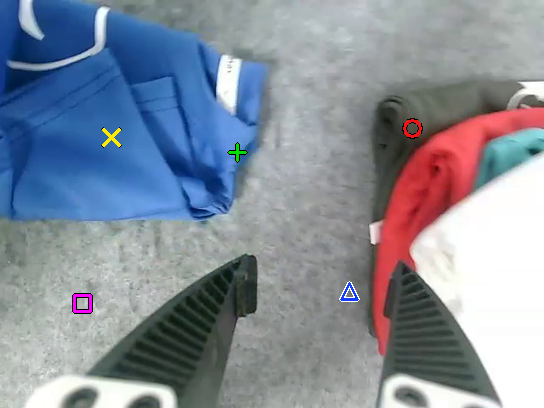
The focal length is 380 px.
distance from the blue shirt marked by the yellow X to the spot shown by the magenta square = 11.3 centimeters
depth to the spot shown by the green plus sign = 22.7 centimeters
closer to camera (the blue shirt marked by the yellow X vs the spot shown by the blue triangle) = The blue shirt marked by the yellow X
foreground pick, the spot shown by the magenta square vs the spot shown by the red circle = The spot shown by the red circle
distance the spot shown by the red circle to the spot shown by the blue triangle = 11.9 centimeters
